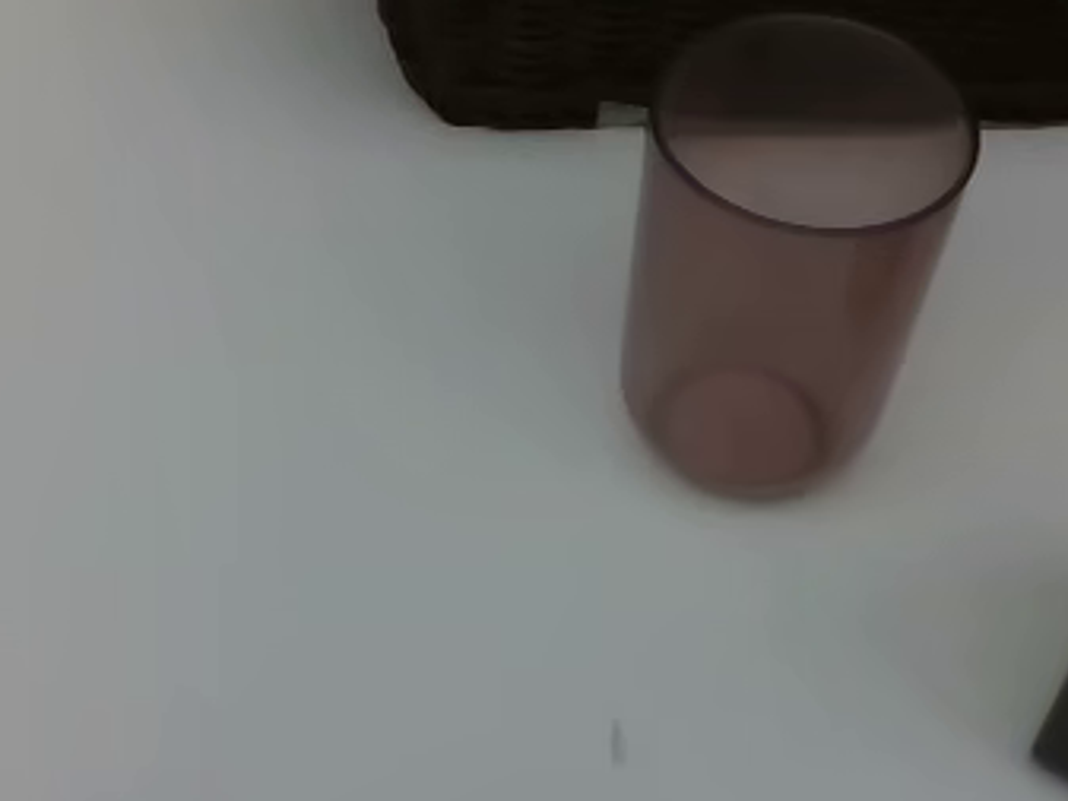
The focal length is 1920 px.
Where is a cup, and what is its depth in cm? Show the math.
Location: (812, 150)
Endpoints: (684, 477), (856, 24)
Span in the image = sqrt((856 - 684)^2 + (477 - 24)^2) = 485 px
Real span ≈ 11.0 cm
Distance from the camera = focal length * real span / span in the image = 1920 * 11.0 / 485 = 43.5 cm
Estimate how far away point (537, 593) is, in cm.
44.2
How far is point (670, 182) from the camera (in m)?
0.389
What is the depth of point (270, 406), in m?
0.469
